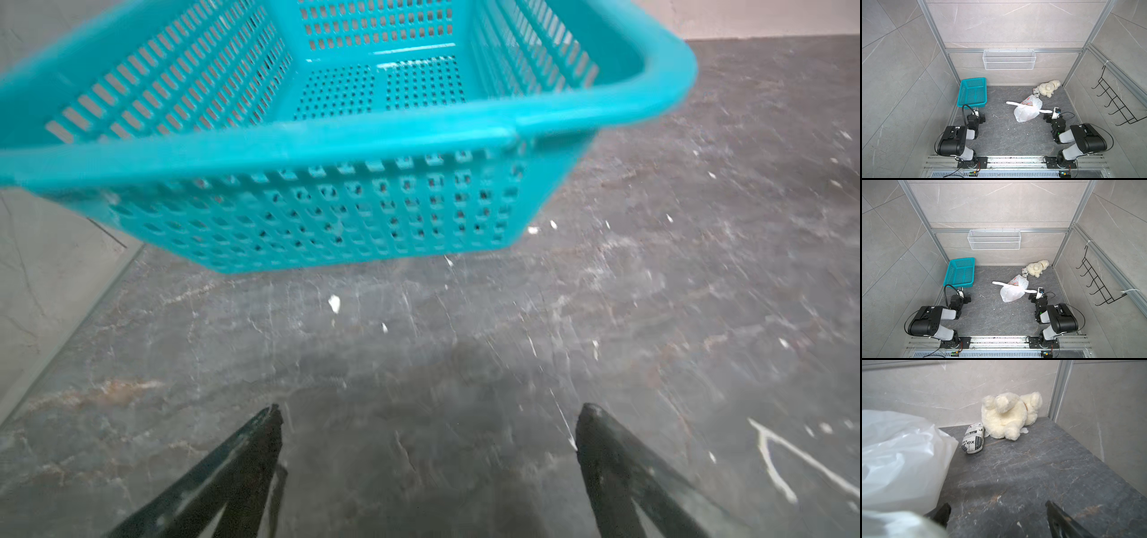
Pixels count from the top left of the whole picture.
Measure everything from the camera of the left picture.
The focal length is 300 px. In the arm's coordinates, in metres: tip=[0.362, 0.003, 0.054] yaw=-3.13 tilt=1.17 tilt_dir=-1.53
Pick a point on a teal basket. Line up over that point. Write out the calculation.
Teal basket: pixel (326, 130)
Going straight down, the gripper lands at: (437, 454)
Error right in the image ≈ -0.023 m
Error up in the image ≈ 0.058 m
Image right, in the arm's axes = (cos(yaw), sin(yaw)) = (cos(-3.13), sin(-3.13)) = (-1.000, -0.012)
Image up, in the arm's axes = (-sin(yaw), cos(yaw)) = (0.012, -1.000)
Move = error right * image right + error up * image up = -0.023 * (-1.000, -0.012) + 0.058 * (0.012, -1.000) = (0.024, -0.058) m
Target = tip + move = (0.362, 0.003) + (0.024, -0.058) = (0.386, -0.055) m
Length of the move = sqrt(0.024^2 + (-0.058)^2) = 0.063 m
Lined up before moving (within 0.02 m)? 0.063 >= 0.02, so no
